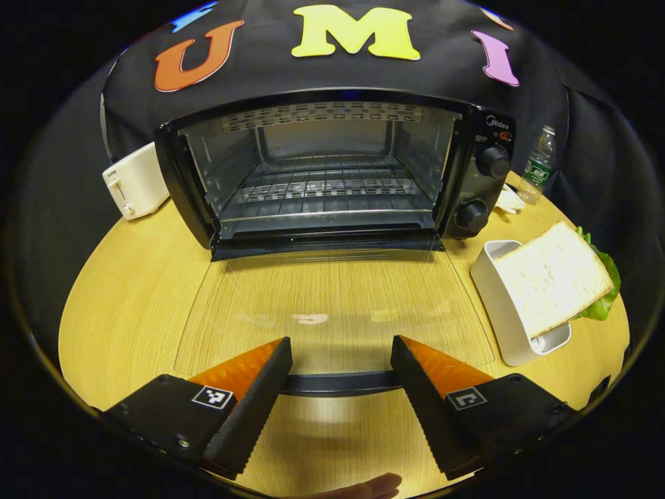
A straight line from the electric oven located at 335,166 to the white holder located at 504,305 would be 32.8 cm long.
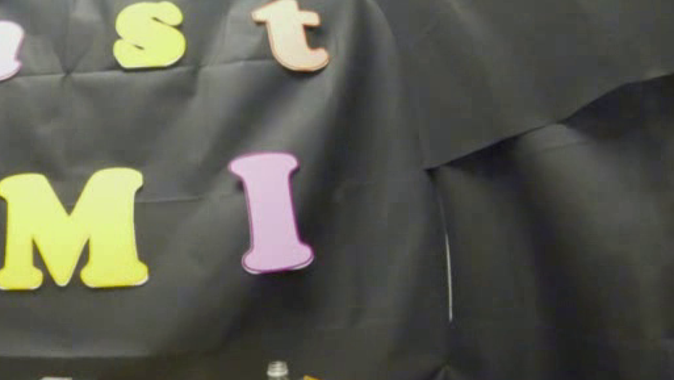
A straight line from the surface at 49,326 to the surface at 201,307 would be 35.3 cm long.
